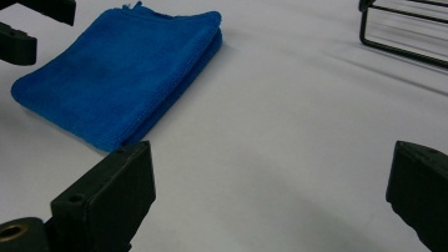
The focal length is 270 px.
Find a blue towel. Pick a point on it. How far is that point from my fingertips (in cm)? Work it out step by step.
Where the fingertips would meet: at (266, 150), depth ≈ 11.2 cm
Blue towel: at (105, 90), depth ≈ 23.2 cm
Ahead = object depth − fingertip depth = 23.2 − 11.2 = 12.0 cm
Right of the fingertips ≈ -12.9 cm
Down from the fingertips ≈ -4.4 cm
Straight-line distance = √(ahead² + right² + down²) = √(12.0² + (-12.9)² + (-4.4)²) = 18.2 cm
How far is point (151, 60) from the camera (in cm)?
24.4
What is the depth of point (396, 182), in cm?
9.1
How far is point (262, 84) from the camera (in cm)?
21.7
